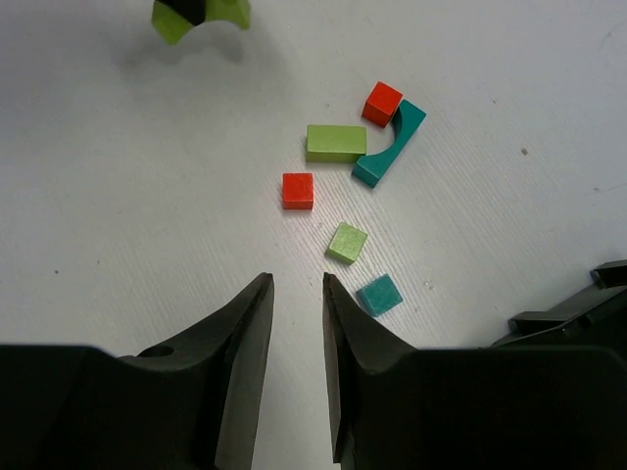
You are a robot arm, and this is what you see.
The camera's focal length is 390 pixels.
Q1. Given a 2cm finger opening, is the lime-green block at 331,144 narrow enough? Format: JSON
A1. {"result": false}

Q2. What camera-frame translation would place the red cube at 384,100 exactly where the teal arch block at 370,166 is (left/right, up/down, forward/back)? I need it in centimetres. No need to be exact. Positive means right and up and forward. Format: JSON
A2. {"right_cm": -1, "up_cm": -6, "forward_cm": -1}

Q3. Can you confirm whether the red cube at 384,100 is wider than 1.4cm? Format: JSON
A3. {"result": true}

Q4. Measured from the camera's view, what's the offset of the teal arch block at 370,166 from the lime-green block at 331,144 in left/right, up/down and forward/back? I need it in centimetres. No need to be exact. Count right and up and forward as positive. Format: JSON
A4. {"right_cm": 3, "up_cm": -2, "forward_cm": 0}

